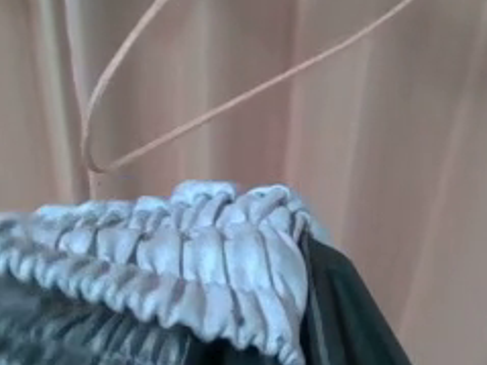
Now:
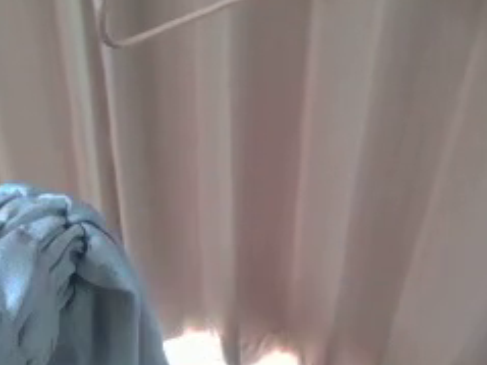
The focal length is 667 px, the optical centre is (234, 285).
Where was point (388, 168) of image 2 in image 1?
[374, 241]
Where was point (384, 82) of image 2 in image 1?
[367, 158]
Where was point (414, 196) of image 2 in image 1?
[401, 269]
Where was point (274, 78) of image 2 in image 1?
[256, 154]
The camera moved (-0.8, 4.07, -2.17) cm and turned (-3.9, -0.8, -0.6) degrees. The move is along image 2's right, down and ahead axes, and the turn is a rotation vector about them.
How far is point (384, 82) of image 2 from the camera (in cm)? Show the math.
Match in image 1: (367, 158)
Lens distortion: small
Corrected for the turn = (367, 158) rotated by (3.9, 0.8, 0.6) degrees = (380, 111)
Shift in y = 111 - 82 = 29 px
Pixels from centre = 111 - 285 = -174 px
Depth = (focal length * move down - pixels from centre * move ahead) / shift = (667 * 4.07 - (-174) * (-2.17)) / 29 = (2714.69 - 377.58) / 29 = 2337.11 / 29 = 80.6 cm
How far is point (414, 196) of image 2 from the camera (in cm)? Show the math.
Match in image 1: (401, 269)
Lens distortion: small
Corrected for the turn = (401, 269) rotated by (3.9, 0.8, 0.6) degrees = (412, 225)
Shift in y = 225 - 196 = 29 px
Pixels from centre = 225 - 285 = -60 px
Depth = (focal length * move down - pixels from centre * move ahead) / shift = (667 * 4.07 - (-60) * (-2.17)) / 29 = (2714.69 - 130.2) / 29 = 2584.49 / 29 = 89.1 cm
